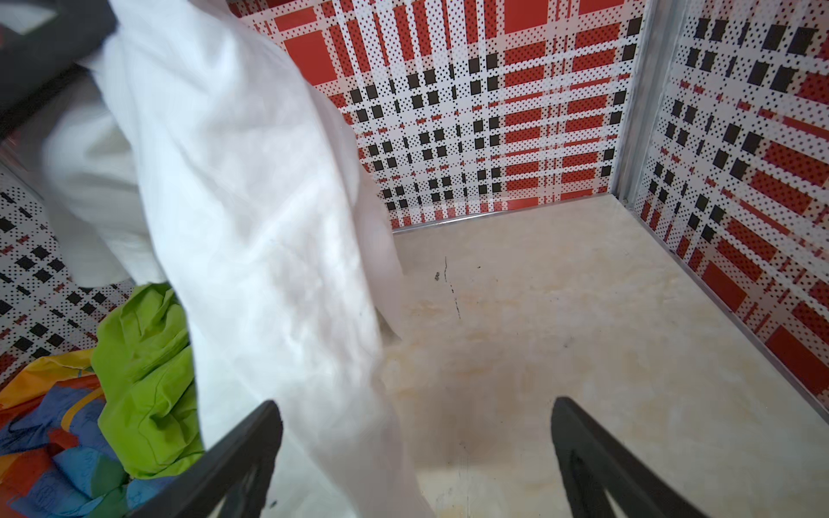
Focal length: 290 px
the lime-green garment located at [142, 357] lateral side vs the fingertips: left
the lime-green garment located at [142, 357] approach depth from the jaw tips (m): 0.213
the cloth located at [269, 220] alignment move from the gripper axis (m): left by 0.059 and up by 0.045
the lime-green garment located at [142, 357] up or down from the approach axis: down
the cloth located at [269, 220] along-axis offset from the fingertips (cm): 5.1
